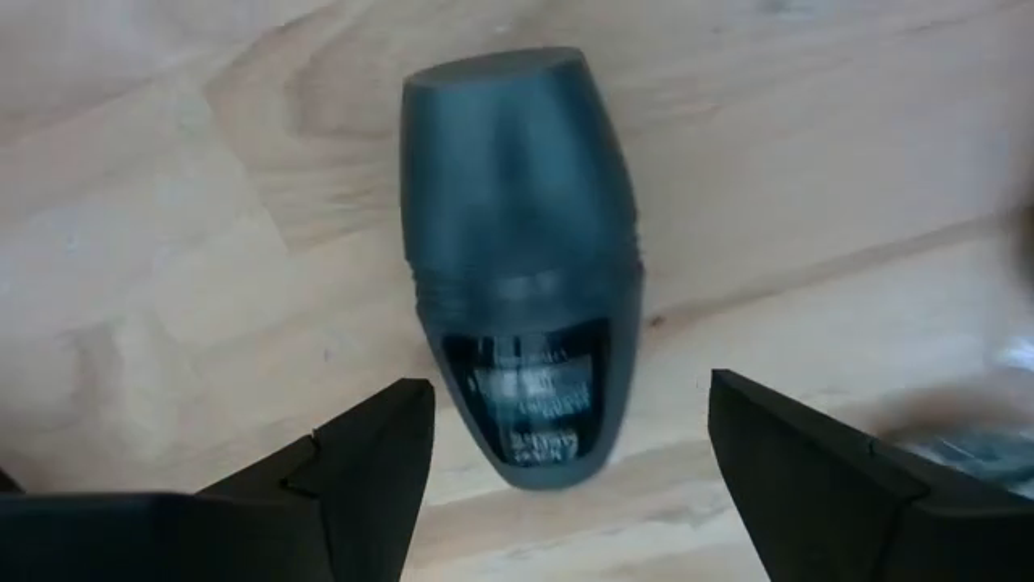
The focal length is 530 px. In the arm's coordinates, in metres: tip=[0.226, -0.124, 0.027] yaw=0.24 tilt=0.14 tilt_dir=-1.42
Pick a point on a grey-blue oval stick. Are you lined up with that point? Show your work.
Grey-blue oval stick: pixel (525, 257)
Spot straight below the gripper: (568, 374)
Error right in the image: about -0.009 m
Error up in the image: about 0.027 m
Image right, in the arm's axes = (cos(yaw), sin(yaw)) = (cos(0.24), sin(0.24)) = (0.971, 0.238)
Image up, in the arm's axes = (-sin(yaw), cos(yaw)) = (-0.238, 0.971)
Move = error right * image right + error up * image up = -0.009 * (0.971, 0.238) + 0.027 * (-0.238, 0.971) = (-0.015, 0.024) m
Target = tip + move = (0.226, -0.124) + (-0.015, 0.024) = (0.211, -0.100) m
Distance to move = sqrt((-0.015)^2 + 0.024^2) = 0.028 m
Lined up (within 0.02 m)? 0.028 >= 0.02, so no
